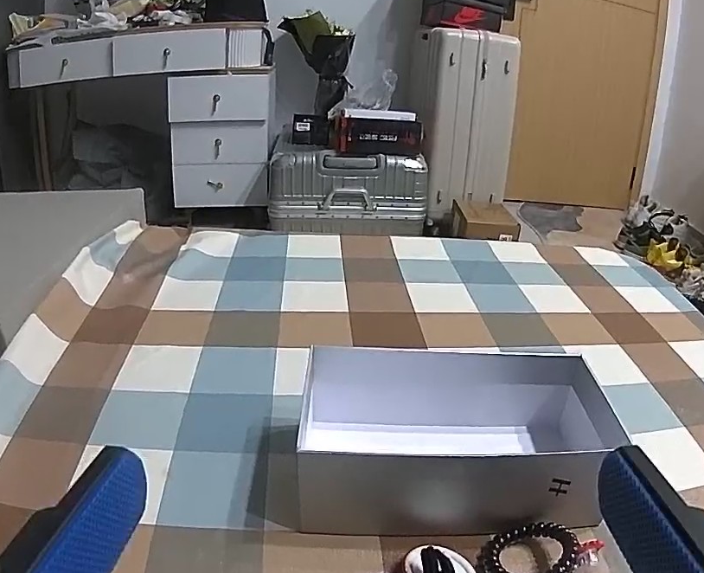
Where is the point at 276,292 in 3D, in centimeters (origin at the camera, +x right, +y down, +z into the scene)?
(-7.6, 0.6, 53.6)

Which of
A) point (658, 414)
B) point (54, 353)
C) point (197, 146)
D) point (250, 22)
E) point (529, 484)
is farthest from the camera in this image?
point (197, 146)

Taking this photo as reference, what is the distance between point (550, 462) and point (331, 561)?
12.7cm

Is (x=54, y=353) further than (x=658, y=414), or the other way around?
(x=54, y=353)

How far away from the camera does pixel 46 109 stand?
177.8cm

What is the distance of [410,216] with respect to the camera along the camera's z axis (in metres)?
1.612

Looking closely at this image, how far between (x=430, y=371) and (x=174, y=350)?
0.221 meters

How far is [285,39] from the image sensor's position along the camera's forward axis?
192.4 centimetres

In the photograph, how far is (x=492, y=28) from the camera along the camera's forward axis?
167.7cm

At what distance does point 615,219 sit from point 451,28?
1265mm

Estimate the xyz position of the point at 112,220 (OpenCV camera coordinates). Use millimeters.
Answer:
(-288, -80, 591)

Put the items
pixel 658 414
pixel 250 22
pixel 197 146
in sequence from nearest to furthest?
pixel 658 414, pixel 250 22, pixel 197 146

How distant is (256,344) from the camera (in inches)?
17.68

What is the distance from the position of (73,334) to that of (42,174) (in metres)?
1.753

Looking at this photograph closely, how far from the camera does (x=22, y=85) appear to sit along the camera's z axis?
1.529 m

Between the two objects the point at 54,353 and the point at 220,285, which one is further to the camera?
the point at 220,285

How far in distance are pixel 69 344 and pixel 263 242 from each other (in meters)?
0.285

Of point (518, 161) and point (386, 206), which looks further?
point (518, 161)

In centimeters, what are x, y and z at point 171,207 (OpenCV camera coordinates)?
(-66.4, -29.3, 187.3)

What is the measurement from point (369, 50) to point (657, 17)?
1.408 metres

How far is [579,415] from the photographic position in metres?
0.323

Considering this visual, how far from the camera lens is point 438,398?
0.348 meters

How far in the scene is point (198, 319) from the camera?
1.566ft
